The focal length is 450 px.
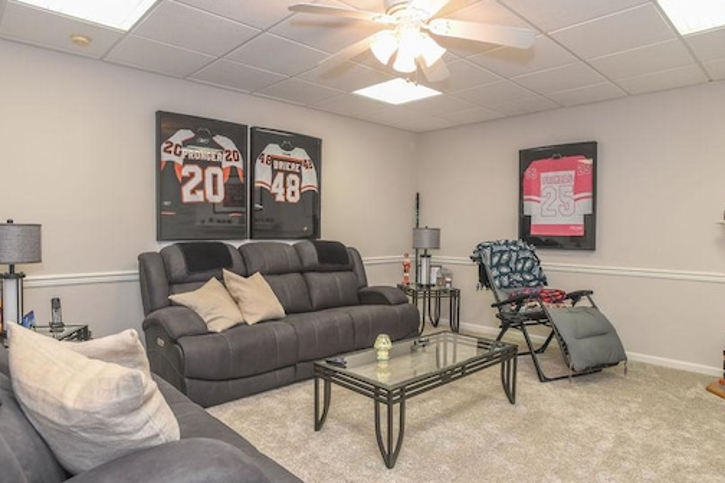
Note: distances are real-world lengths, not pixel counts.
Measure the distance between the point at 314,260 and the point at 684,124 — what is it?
3.55 m

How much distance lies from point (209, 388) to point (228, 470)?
6.77 feet

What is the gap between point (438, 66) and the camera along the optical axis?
2927mm

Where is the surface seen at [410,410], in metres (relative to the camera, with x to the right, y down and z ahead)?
(0.32, 1.12, 2.99)

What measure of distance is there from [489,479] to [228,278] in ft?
7.94

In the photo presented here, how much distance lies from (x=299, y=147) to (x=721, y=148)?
3.79 m

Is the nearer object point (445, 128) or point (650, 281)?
point (650, 281)

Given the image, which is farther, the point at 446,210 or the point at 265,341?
the point at 446,210

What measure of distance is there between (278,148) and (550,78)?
2568 mm

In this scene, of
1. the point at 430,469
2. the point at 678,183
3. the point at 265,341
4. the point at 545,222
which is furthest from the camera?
the point at 545,222

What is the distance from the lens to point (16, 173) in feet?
10.6

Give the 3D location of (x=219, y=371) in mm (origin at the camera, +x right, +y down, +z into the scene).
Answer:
(-951, 867, 3045)

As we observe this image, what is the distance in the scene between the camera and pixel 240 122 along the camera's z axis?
14.2ft

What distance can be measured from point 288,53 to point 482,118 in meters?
2.66

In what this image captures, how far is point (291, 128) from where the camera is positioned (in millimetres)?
4714

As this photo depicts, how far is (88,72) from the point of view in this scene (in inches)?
138

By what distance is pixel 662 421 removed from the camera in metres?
2.84

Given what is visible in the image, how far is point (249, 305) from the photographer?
3.53 meters

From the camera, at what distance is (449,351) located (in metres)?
3.13

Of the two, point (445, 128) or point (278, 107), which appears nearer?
point (278, 107)

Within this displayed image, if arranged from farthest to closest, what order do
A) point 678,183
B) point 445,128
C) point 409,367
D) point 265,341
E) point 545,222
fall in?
point 445,128 → point 545,222 → point 678,183 → point 265,341 → point 409,367

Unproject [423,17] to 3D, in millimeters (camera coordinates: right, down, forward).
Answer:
(308, -1122, 2275)

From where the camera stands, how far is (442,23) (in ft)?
7.57
